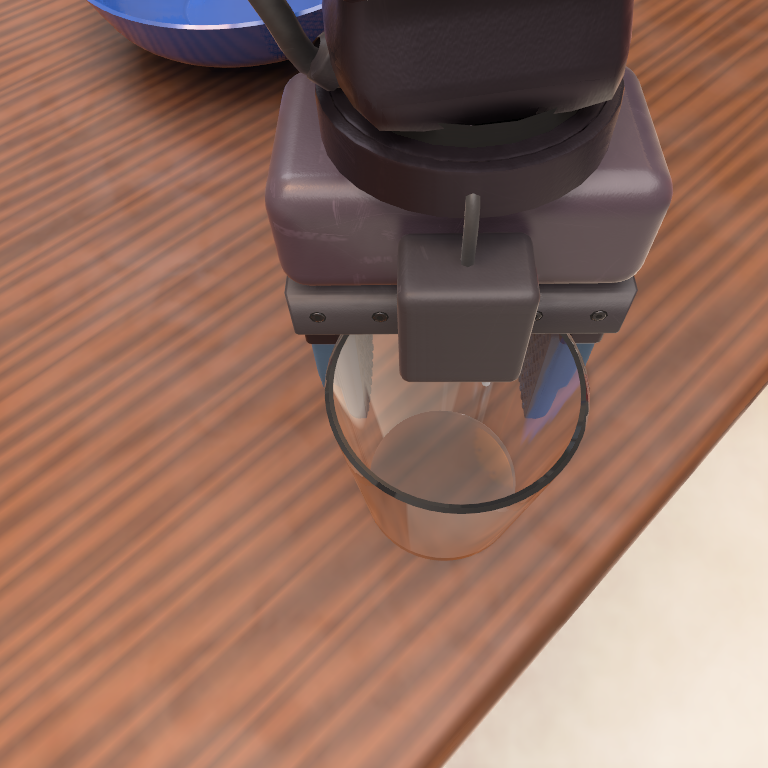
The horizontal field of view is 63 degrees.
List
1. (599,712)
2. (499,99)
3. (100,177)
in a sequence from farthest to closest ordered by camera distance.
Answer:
(599,712), (100,177), (499,99)

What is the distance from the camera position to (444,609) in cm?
24.7

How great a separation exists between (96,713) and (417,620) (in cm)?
12.5

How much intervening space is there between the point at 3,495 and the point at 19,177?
0.21 m

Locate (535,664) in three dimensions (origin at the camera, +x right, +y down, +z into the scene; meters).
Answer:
(0.232, 0.430, 0.955)

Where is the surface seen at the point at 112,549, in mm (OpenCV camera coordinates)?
(-115, 70, 264)

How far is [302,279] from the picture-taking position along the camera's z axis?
163 mm

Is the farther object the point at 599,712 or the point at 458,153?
the point at 599,712

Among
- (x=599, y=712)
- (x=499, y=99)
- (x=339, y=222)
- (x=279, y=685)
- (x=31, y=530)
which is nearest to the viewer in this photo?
(x=499, y=99)

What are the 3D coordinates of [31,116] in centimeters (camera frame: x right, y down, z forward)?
(-23.2, -17.6, 41.1)

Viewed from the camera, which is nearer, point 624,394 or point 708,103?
point 624,394

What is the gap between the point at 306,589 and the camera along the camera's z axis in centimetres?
25.3

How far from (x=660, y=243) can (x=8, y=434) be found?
344 mm

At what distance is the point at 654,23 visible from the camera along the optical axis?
43.8cm

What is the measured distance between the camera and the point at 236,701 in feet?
0.77

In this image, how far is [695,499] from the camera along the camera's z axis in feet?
3.53

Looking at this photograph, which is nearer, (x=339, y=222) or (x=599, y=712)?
(x=339, y=222)

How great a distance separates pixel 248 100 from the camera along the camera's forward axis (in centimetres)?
41.1

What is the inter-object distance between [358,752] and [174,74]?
1.388 feet

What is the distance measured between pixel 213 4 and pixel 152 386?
319mm

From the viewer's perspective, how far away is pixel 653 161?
14.1 centimetres

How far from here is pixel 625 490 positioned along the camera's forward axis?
0.883 ft

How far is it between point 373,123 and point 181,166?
297mm
